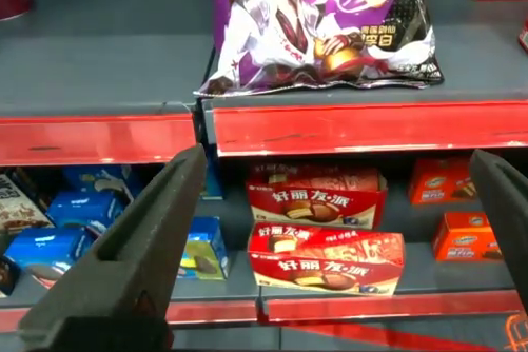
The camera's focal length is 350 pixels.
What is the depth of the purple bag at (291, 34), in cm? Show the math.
True span ≈ 16.9 cm
Endpoints: (215, 37), (432, 31)
Apparent span = √((432 − 215)² + (37 − 31)²) = 217 px
Distance = focal length × true span ÷ apparent span = 350 × 16.9 ÷ 217 = 27.3 cm
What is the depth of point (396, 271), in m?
0.57
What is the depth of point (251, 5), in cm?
25.0
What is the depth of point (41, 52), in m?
0.35
